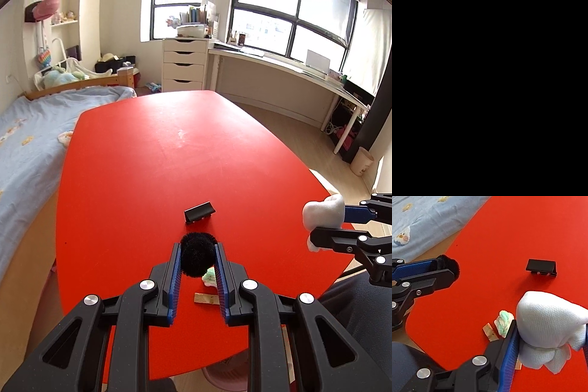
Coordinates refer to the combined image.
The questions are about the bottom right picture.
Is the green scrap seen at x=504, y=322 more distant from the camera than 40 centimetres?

No.

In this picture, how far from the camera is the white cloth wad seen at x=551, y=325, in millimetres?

90

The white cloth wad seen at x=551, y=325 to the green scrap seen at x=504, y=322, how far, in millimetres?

155

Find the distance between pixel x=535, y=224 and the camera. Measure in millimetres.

337

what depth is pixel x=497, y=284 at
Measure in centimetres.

30.1

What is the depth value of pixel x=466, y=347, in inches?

10.6

